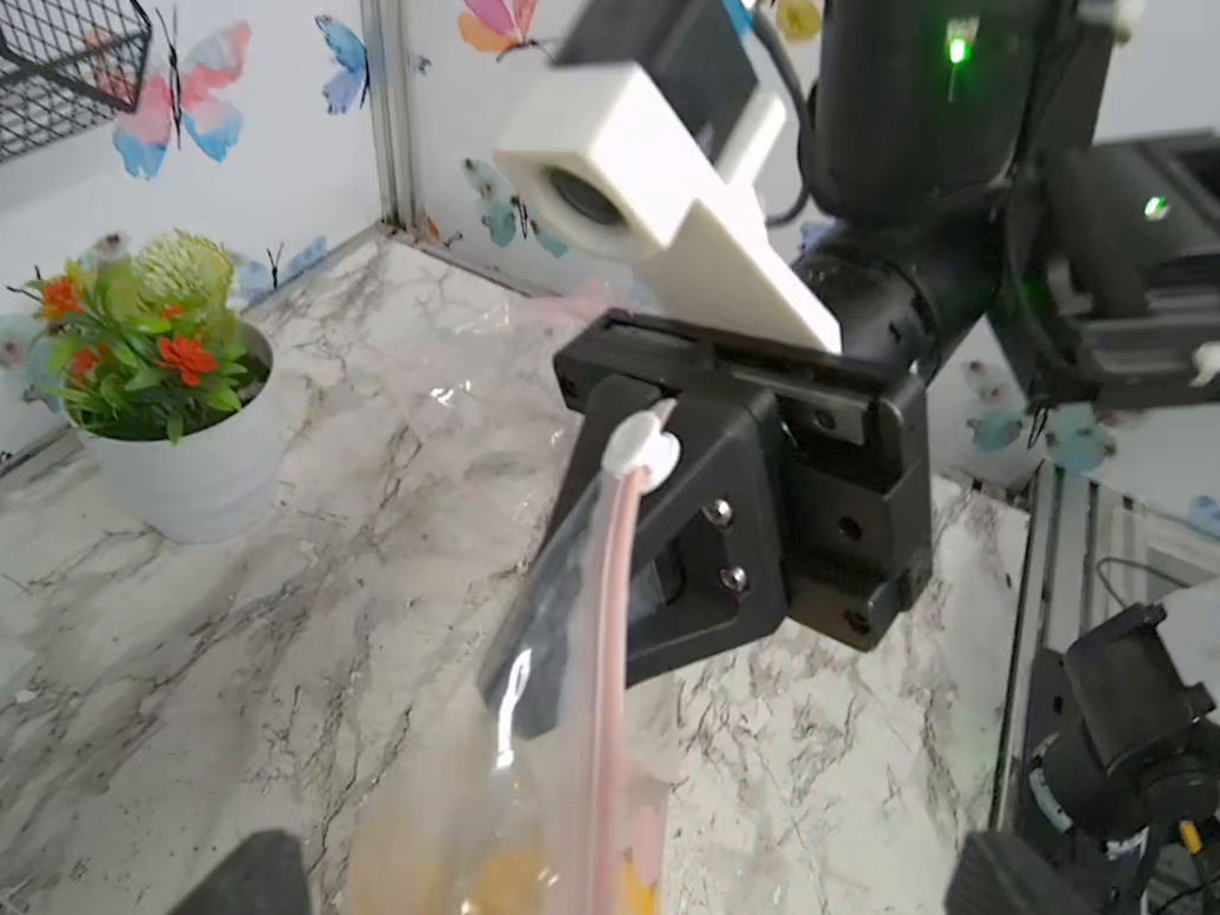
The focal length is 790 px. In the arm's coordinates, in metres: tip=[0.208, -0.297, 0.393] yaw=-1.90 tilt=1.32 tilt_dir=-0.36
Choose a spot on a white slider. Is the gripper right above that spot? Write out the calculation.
White slider: at (639, 449)
Where the gripper would land: below the image
Offset right in the image ≈ 0.008 m
Offset up in the image ≈ 0.087 m
Image right, in the arm's axes = (cos(yaw), sin(yaw)) = (cos(-1.90), sin(-1.90)) = (-0.323, -0.946)
Image up, in the arm's axes = (-sin(yaw), cos(yaw)) = (0.946, -0.323)
Move = offset right × image right + offset up × image up = 0.008 × (-0.323, -0.946) + 0.087 × (0.946, -0.323) = (0.080, -0.036) m
New position = tip + move = (0.208, -0.297) + (0.080, -0.036) = (0.288, -0.333) m
Length of the move = √(0.080² + (-0.036)²) = 0.088 m
Lined up (within 0.02 m)? 0.088 ≥ 0.02, so no
